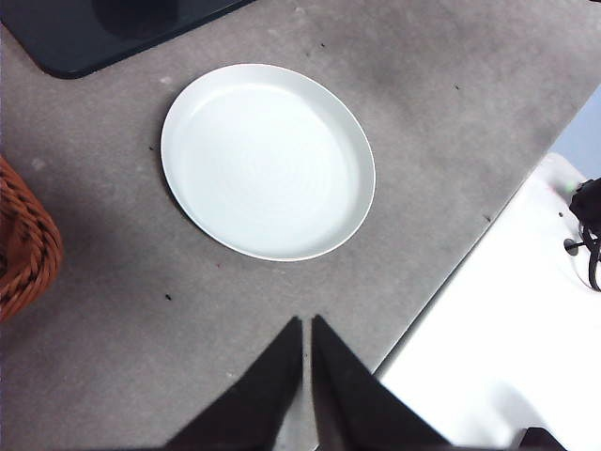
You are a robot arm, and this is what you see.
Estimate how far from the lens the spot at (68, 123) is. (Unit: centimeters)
33.1 centimeters
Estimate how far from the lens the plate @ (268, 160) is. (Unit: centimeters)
37.5 centimeters
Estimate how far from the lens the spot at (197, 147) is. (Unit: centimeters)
35.6 centimeters
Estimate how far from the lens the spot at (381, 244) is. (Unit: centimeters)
38.8 centimeters
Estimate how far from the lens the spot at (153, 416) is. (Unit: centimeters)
28.3 centimeters
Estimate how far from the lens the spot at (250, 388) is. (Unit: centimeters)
8.3 centimeters
